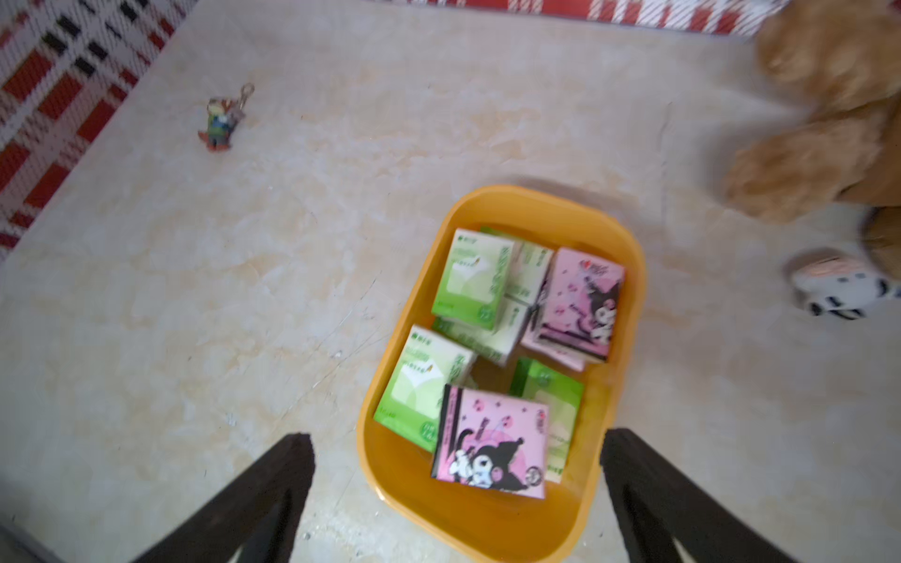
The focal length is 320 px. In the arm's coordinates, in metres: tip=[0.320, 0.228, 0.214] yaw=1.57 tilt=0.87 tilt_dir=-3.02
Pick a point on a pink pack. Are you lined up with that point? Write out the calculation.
Pink pack: pixel (492, 430)
Going straight down, the gripper lands at: (481, 437)
Error right in the picture ≈ 0.008 m
Error up in the picture ≈ 0.004 m
Picture right, in the arm's axes = (cos(yaw), sin(yaw)) = (cos(1.57), sin(1.57)) = (0.001, 1.000)
Picture up, in the arm's axes = (-sin(yaw), cos(yaw)) = (-1.000, 0.001)
Move = error right · picture right + error up · picture up = 0.008 · (0.001, 1.000) + 0.004 · (-1.000, 0.001) = (-0.004, 0.008) m
Goal = tip + move = (0.320, 0.228) + (-0.004, 0.008) = (0.316, 0.236) m
Length of the move = √((-0.004)² + 0.008²) = 0.009 m
Lined up (within 0.02 m)? 0.009 < 0.02, so yes
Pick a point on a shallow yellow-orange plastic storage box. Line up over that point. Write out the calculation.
Shallow yellow-orange plastic storage box: pixel (533, 524)
Going straight down, the gripper lands at: (481, 437)
Error right in the picture ≈ 0.034 m
Error up in the picture ≈ -0.056 m
Picture right, in the arm's axes = (cos(yaw), sin(yaw)) = (cos(1.57), sin(1.57)) = (0.001, 1.000)
Picture up, in the arm's axes = (-sin(yaw), cos(yaw)) = (-1.000, 0.001)
Move = error right · picture right + error up · picture up = 0.034 · (0.001, 1.000) + (-0.056) · (-1.000, 0.001) = (0.056, 0.034) m
Goal = tip + move = (0.320, 0.228) + (0.056, 0.034) = (0.376, 0.262) m
Length of the move = √(0.056² + 0.034²) = 0.066 m
Already lined up (within 0.02 m)? 0.066 ≥ 0.02, so no
